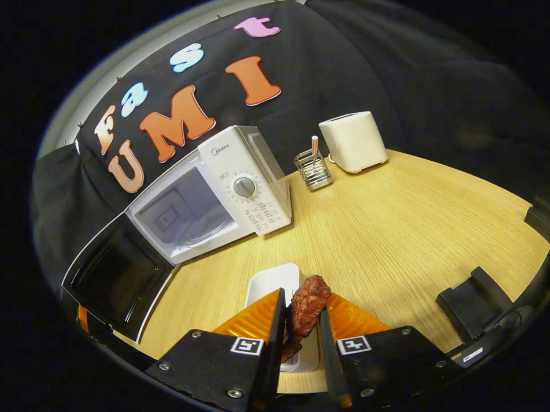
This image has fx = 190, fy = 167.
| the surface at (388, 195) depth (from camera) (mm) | 298 |
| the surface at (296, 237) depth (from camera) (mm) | 337 |
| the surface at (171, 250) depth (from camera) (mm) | 489 |
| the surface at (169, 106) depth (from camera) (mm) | 622 |
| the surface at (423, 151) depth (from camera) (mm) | 574 |
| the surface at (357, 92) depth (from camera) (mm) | 589 |
